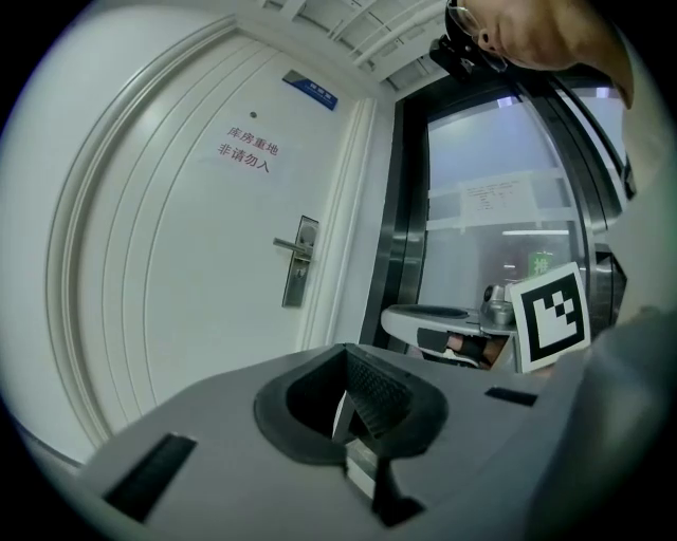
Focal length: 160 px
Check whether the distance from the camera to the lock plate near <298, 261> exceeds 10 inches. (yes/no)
yes

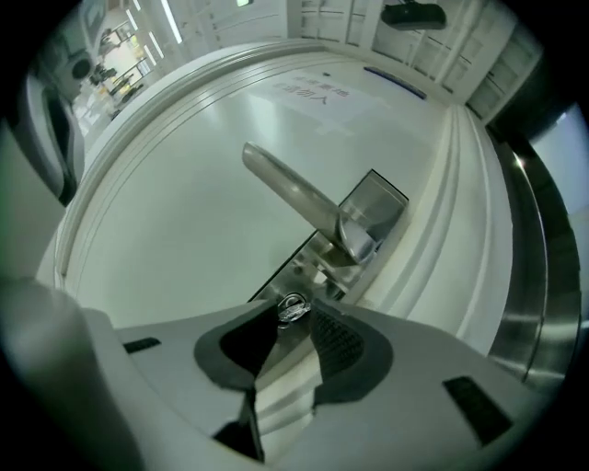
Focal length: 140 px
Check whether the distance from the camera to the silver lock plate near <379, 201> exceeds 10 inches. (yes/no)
no

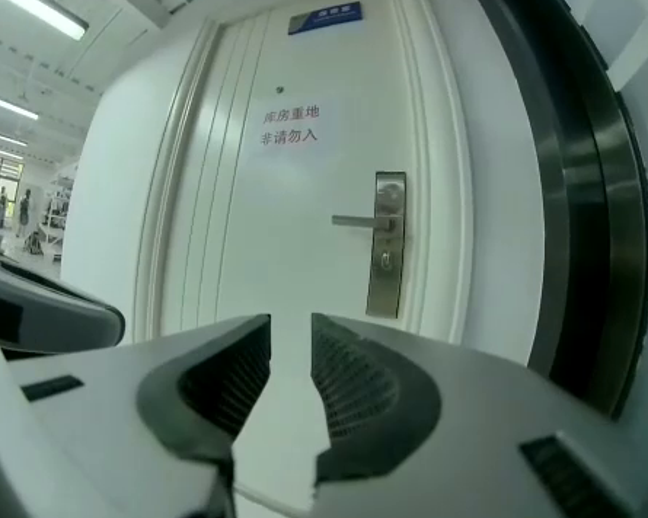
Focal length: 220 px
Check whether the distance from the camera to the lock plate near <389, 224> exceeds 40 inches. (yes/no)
no

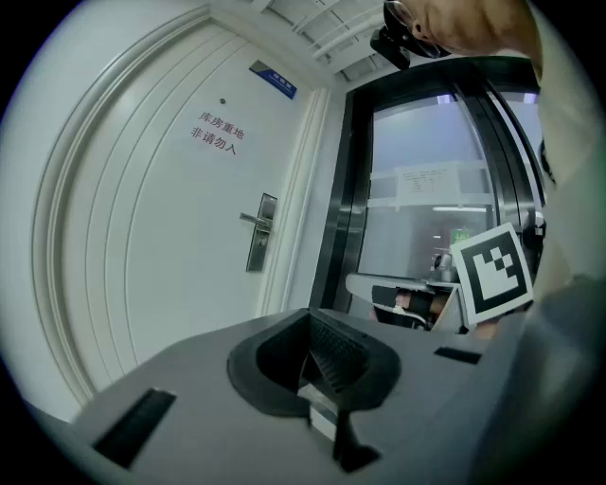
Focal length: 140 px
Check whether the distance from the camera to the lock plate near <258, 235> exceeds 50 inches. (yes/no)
no

